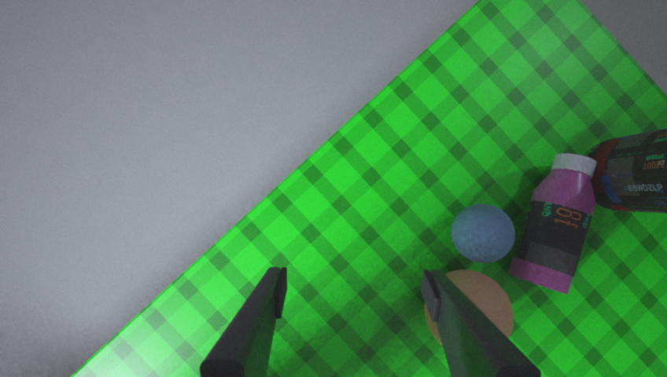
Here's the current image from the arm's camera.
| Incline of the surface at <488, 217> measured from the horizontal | 37 degrees |
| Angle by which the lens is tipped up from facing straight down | 3 degrees |
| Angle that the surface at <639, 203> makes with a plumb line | 0 degrees |
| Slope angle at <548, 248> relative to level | 33 degrees |
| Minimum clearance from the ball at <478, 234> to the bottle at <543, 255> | 11 mm |
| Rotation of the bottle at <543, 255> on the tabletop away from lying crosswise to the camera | 72 degrees |
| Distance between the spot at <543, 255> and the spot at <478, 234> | 58 mm |
